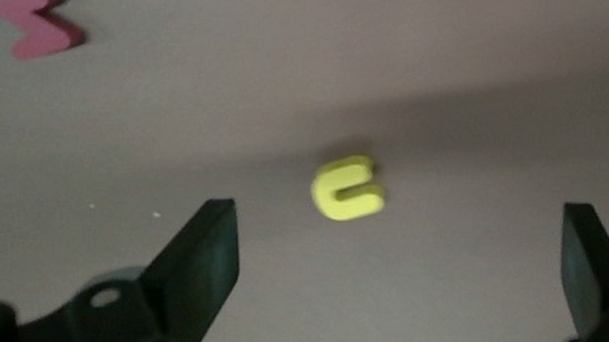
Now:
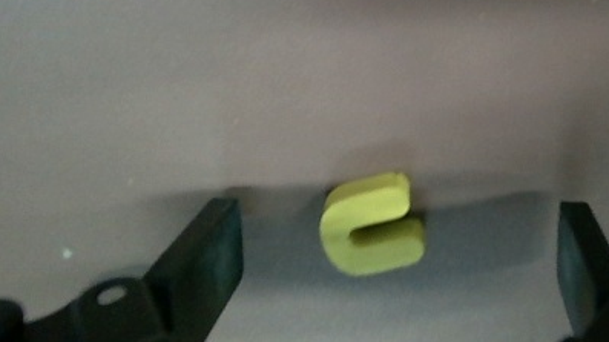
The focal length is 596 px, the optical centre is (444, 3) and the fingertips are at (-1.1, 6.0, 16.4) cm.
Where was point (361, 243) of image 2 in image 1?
[341, 198]
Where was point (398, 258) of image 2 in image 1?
[370, 208]
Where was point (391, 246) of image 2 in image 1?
[363, 198]
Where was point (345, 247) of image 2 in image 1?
[329, 200]
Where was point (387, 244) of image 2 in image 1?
[359, 197]
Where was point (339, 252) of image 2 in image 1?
[328, 203]
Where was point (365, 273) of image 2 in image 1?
[344, 218]
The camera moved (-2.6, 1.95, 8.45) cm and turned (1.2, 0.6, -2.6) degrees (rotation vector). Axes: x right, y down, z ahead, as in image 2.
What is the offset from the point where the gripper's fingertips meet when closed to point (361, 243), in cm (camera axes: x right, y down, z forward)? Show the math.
Same point in image 1: (341, 198)
Lens distortion: small
Without the rotation = (341, 198) rotated by (-1.2, -0.6, 2.6) degrees = (325, 207)
Shift in x = 325 − 361 = -36 px
Pixels from centre = 325 − 444 = -119 px
Depth = (focal length × move right − pixels from centre × move ahead) ÷ shift = (596 × (-2.6) − (-119) × 8.45) ÷ (-36) = (-1549.6 − (-1005.55)) ÷ (-36) = -544.05 ÷ (-36) = 15.1 cm
Right of the camera = (x − centre x) × depth ÷ focal length = (361 − 444) × 15.1 ÷ 596 = -2.1 cm
Down from the camera = (y − centre y) × depth ÷ focal length = (243 − 3) × 15.1 ÷ 596 = 6.1 cm
From the fingertips = (right, down, depth) − fingertips = (-2.1, 6.1, 15.1) − (-1.1, 6.0, 16.4) = (-1.0, 0.1, -1.3) cm
Between the fingers? yes
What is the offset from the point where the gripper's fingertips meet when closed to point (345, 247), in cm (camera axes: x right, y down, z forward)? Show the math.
Same point in image 1: (329, 200)
Lens distortion: small
Without the rotation = (329, 200) rotated by (-1.2, -0.6, 2.6) degrees = (312, 209)
Shift in y = 209 − 247 = -38 px
Pixels from centre = 209 − 3 = 206 px
Depth = (focal length × move down − pixels from centre × move ahead) ÷ shift = (596 × 1.95 − 206 × 8.45) ÷ (-38) = (1162.2 − 1740.7) ÷ (-38) = -578.5 ÷ (-38) = 15.2 cm
Right of the camera = (x − centre x) × depth ÷ focal length = (345 − 444) × 15.2 ÷ 596 = -2.5 cm
Down from the camera = (y − centre y) × depth ÷ focal length = (247 − 3) × 15.2 ÷ 596 = 6.2 cm
From the fingertips = (right, down, depth) − fingertips = (-2.5, 6.2, 15.2) − (-1.1, 6.0, 16.4) = (-1.4, 0.2, -1.2) cm
Between the fingers? yes
